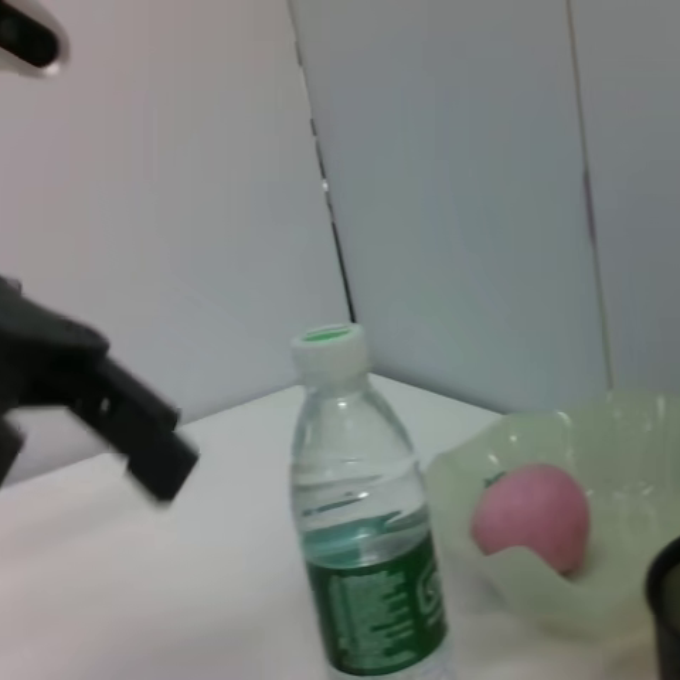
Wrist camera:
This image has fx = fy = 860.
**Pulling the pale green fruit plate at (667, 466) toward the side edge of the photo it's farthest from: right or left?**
Left.

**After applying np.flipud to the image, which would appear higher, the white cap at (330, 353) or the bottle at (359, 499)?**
The bottle.

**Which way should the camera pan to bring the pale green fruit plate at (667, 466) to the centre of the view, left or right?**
Right.

